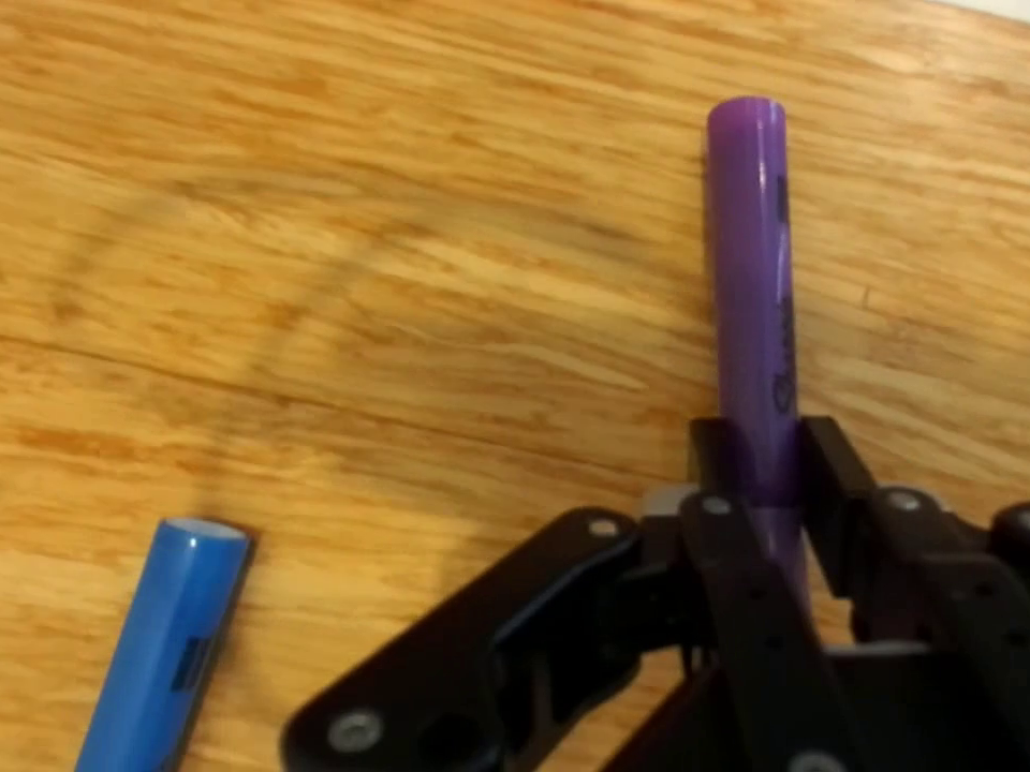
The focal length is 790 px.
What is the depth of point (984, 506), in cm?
19.0
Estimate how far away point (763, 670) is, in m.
0.084
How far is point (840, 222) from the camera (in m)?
0.197
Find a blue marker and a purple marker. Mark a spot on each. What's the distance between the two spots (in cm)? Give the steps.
Blue marker: at (160, 655), depth ≈ 16.3 cm
Purple marker: at (753, 291), depth ≈ 17.3 cm
Difference across the image ≈ 14.6 cm
Depth difference = 17.3 − 16.3 = 1.0 cm
Total distance = √(difference across the image² + depth difference²) = √(14.6² + 1.0²) = 14.6 cm
